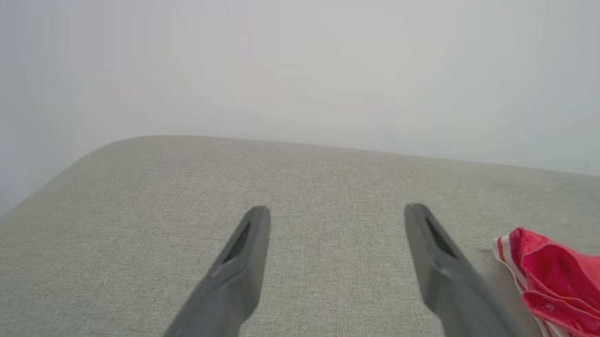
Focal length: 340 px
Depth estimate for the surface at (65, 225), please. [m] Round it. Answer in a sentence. It's about 0.34 m away.
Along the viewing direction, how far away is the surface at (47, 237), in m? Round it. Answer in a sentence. The depth is 0.32 m.
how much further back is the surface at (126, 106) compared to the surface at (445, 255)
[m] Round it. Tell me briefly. Estimated 0.62 m.
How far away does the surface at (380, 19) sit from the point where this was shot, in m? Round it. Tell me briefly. Depth: 0.57 m.
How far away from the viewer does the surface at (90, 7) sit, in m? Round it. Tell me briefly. About 0.61 m from the camera.
